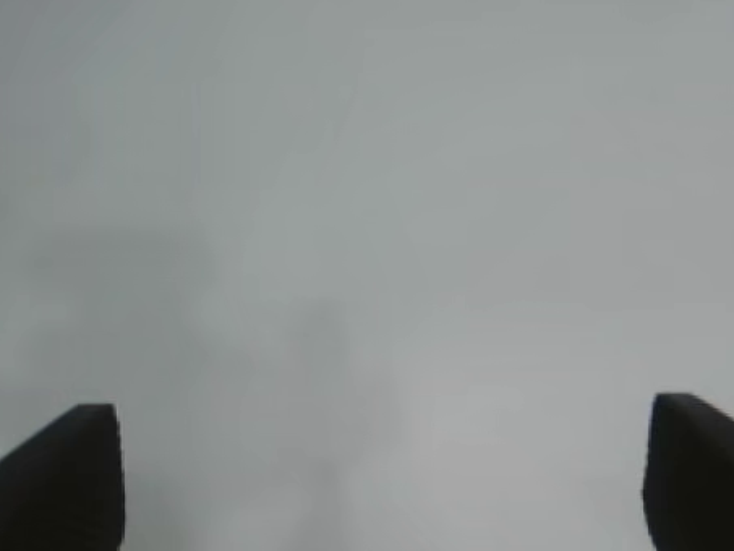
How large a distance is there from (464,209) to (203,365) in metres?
0.157

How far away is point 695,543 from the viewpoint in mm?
106

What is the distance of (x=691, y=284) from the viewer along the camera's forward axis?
0.398 meters

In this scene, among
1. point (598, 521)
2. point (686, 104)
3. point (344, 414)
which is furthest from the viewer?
point (686, 104)

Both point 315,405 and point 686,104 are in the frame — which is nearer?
point 315,405

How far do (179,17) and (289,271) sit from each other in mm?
216

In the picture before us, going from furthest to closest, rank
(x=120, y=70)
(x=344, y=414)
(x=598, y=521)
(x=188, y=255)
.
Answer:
(x=120, y=70), (x=188, y=255), (x=344, y=414), (x=598, y=521)

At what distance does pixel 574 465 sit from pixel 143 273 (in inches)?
9.08

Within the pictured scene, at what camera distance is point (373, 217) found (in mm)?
430

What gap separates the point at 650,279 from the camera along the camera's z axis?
1.315 feet

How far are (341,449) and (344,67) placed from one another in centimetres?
24.1

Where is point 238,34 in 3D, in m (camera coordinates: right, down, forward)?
(-0.082, -0.154, 0.512)

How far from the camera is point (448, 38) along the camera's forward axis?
1.641 feet

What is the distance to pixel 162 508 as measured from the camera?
356mm

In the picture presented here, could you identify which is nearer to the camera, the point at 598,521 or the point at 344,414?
the point at 598,521

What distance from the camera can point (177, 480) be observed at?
0.362m

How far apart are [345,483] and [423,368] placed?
0.210 ft

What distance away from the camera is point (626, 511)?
13.54 inches

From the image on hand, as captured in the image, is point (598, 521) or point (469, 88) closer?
point (598, 521)

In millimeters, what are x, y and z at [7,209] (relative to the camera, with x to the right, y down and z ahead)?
(-198, -36, 448)

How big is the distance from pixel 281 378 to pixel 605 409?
148 mm

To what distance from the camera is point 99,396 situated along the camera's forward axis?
385mm

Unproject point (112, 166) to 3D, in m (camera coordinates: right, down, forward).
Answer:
(-0.145, -0.062, 0.460)
